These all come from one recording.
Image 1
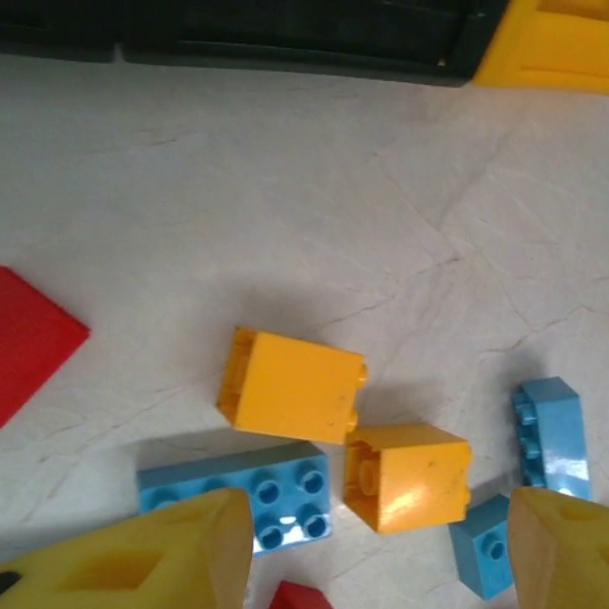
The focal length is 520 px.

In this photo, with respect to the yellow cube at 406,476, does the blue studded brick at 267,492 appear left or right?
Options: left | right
left
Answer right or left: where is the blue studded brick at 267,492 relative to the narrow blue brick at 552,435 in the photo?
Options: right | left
left
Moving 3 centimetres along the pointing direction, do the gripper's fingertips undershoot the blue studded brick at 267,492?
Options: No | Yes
Yes
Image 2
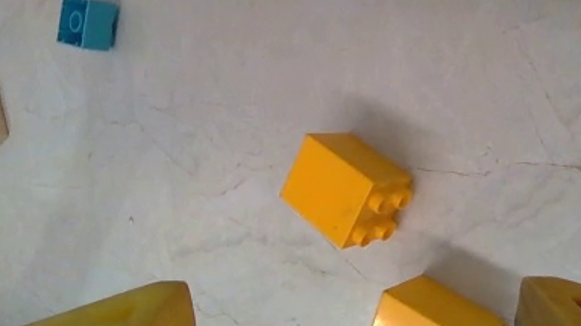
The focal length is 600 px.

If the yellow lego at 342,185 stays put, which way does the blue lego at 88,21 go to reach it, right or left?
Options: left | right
right
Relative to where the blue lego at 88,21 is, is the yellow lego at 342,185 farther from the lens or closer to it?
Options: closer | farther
closer
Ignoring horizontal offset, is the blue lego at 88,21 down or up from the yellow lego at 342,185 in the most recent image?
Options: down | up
up
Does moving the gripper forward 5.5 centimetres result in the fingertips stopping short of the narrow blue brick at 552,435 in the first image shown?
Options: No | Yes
Yes
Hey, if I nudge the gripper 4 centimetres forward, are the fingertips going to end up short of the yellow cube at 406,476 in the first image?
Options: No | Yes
Yes
